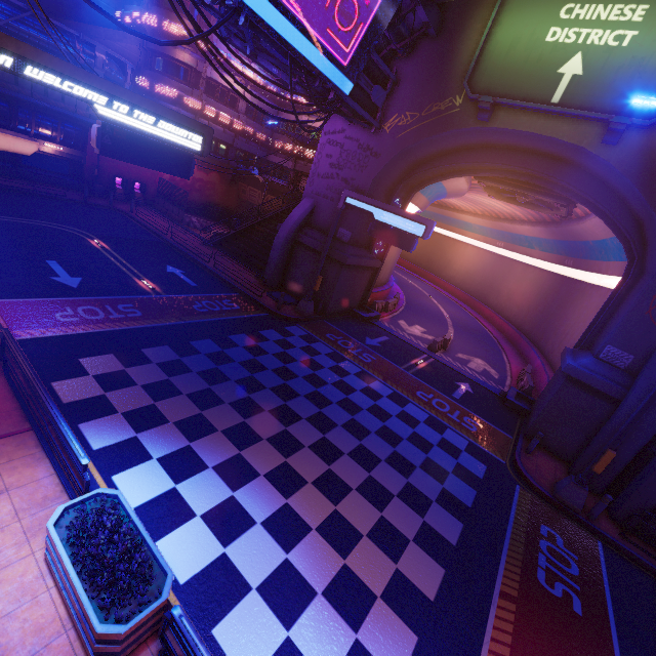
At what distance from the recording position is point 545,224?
98.2 feet

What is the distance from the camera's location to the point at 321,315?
67.2ft

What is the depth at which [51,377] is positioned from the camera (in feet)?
29.1

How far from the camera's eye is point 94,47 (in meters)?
23.3

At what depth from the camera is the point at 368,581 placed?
22.7ft

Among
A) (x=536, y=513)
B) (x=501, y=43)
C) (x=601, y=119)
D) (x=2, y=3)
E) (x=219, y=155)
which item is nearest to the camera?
(x=536, y=513)

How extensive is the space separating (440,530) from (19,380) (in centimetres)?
1099

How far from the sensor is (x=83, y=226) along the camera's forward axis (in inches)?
812

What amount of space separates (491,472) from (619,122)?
534 inches

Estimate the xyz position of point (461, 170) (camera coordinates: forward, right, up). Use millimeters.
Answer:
(20109, 8201, 9646)

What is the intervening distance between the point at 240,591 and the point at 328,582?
1770 millimetres

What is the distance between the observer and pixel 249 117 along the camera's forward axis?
36594 millimetres

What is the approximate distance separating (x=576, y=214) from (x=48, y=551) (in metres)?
30.9

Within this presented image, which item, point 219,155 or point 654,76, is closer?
point 654,76

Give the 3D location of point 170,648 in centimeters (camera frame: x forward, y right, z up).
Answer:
(447, -214, -436)

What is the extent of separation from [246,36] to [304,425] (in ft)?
44.5

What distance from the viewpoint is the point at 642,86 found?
38.2 ft

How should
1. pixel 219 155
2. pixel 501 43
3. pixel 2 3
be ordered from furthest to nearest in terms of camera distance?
pixel 219 155
pixel 2 3
pixel 501 43

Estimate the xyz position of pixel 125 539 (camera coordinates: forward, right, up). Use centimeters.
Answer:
(518, -319, -334)

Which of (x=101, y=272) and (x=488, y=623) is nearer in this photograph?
(x=488, y=623)

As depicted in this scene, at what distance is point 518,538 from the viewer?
31.2ft

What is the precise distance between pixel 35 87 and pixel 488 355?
3858 cm

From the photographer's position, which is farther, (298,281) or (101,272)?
(298,281)
